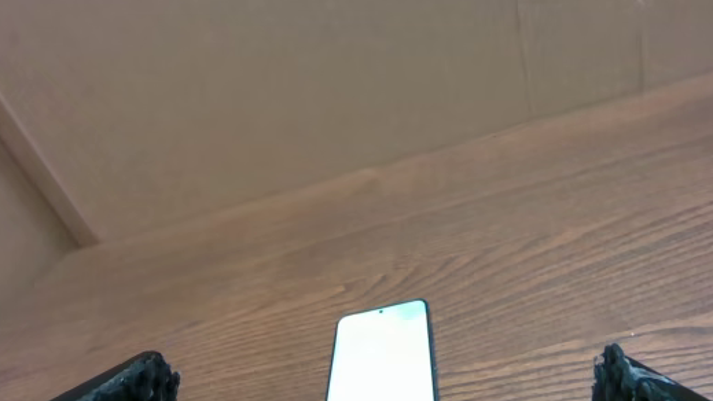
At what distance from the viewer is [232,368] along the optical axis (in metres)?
0.36

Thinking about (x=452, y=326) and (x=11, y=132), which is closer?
(x=452, y=326)

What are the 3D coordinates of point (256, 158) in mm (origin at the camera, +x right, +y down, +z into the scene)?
(-138, -58, 637)

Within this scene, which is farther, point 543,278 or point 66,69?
point 66,69

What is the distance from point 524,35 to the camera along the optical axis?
54.2cm

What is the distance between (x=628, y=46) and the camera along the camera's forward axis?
53.9 centimetres

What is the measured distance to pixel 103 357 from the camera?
0.44m

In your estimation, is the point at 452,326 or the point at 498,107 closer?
the point at 452,326

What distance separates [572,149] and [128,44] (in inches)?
21.64

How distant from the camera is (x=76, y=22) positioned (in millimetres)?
571

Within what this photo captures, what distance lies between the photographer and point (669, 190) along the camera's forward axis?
1.215 ft

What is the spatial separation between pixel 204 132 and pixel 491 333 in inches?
18.76

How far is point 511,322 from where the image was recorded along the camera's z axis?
30.6 cm

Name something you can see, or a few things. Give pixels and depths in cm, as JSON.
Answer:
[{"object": "phone", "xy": [385, 383], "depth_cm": 29.1}]

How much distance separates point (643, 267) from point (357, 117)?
39.2 cm

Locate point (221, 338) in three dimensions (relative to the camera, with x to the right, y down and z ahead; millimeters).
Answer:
(-120, 124, 405)

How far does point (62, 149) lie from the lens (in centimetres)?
64.9

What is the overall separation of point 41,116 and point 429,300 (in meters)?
0.59
